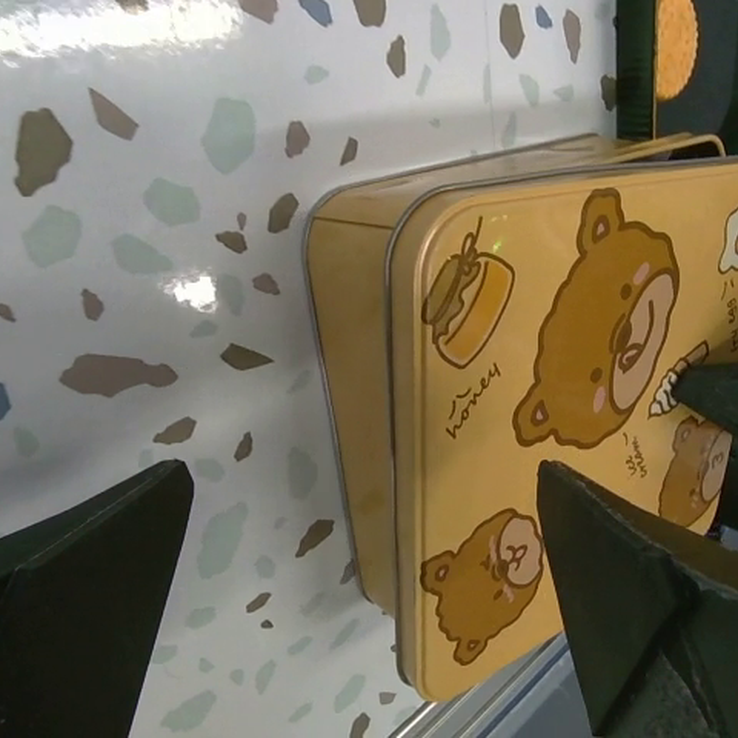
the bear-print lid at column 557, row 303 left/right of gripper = right
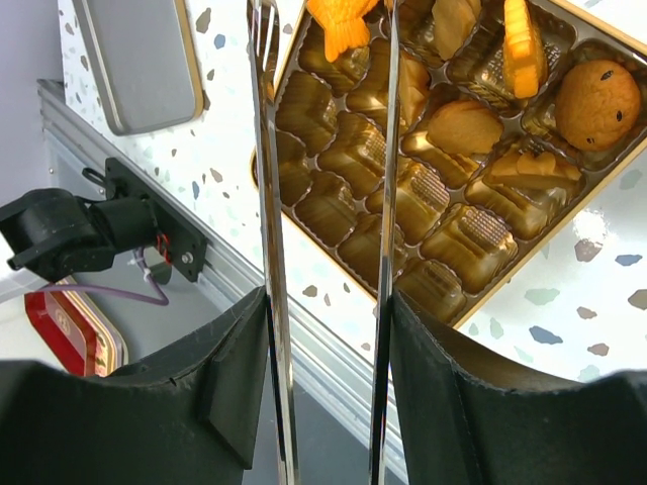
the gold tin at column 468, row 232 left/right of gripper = right
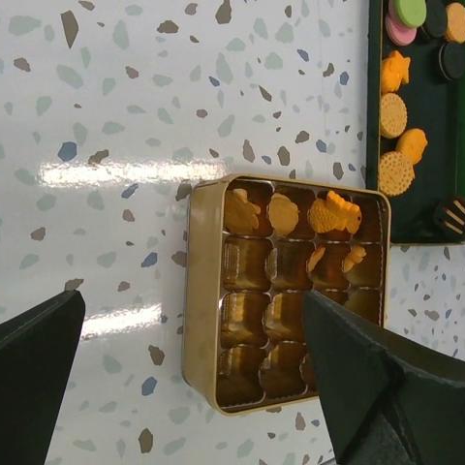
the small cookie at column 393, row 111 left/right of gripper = right
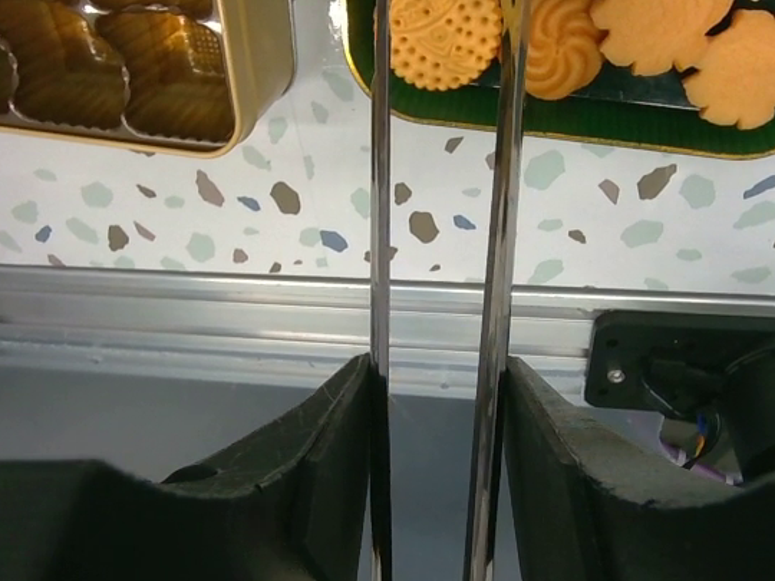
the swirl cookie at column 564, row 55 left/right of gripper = right
